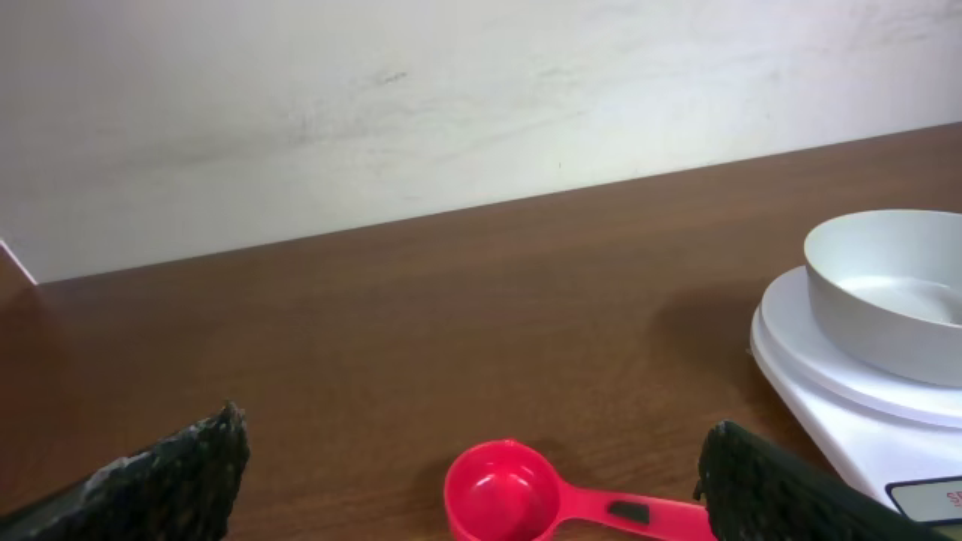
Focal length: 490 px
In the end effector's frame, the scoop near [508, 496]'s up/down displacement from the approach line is 5.9 in down.
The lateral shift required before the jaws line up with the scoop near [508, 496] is 0.6 in right.
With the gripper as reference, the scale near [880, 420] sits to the right.
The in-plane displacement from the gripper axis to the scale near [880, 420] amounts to 8.0 in right and 4.1 in down.
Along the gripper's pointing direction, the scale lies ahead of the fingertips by 4.6 in.
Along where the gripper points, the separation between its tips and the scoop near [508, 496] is 4.3 in.
